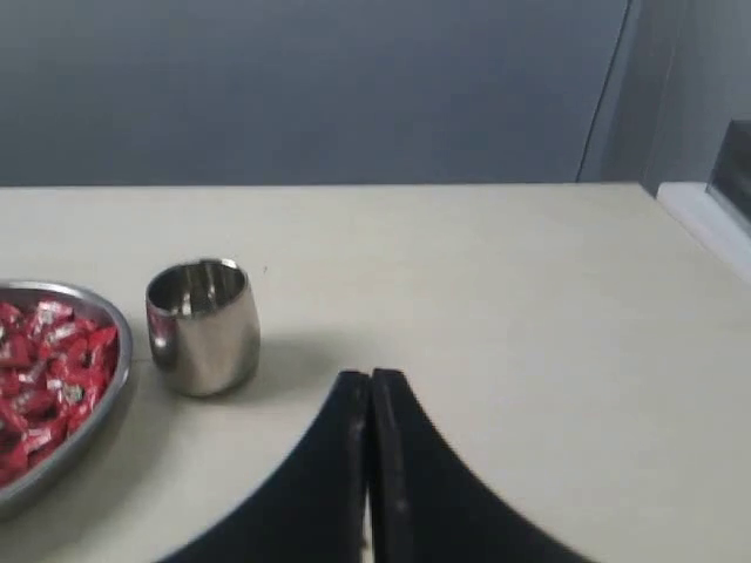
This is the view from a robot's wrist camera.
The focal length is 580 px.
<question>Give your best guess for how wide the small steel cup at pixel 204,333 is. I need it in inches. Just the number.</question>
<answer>2.8</answer>
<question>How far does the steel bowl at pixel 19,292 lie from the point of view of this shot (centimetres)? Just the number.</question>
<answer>45.8</answer>
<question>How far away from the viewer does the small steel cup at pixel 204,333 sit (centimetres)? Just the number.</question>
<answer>36.8</answer>
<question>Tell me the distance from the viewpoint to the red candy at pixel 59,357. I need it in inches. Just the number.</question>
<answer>15.9</answer>
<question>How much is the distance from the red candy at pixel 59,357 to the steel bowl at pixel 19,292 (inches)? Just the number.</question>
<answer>3.6</answer>
